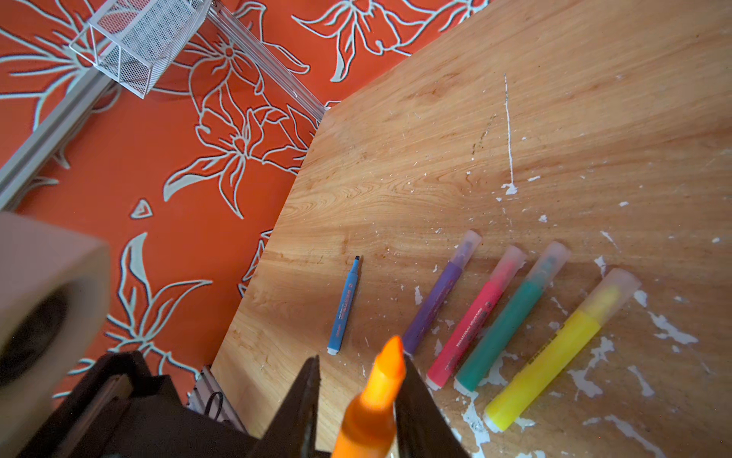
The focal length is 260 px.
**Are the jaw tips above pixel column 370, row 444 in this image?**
yes

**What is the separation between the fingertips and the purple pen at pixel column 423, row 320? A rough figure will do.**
18 cm

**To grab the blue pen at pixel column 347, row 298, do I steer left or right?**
left

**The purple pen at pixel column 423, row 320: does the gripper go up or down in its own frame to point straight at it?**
down

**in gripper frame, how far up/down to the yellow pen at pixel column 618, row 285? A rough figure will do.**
2 cm down

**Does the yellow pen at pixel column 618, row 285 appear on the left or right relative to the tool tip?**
right

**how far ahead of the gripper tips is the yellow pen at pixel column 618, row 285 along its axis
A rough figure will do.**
7 cm

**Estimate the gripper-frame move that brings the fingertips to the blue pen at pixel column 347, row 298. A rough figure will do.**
1 cm left, 15 cm down, 20 cm forward

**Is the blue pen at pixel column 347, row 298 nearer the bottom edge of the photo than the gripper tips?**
no

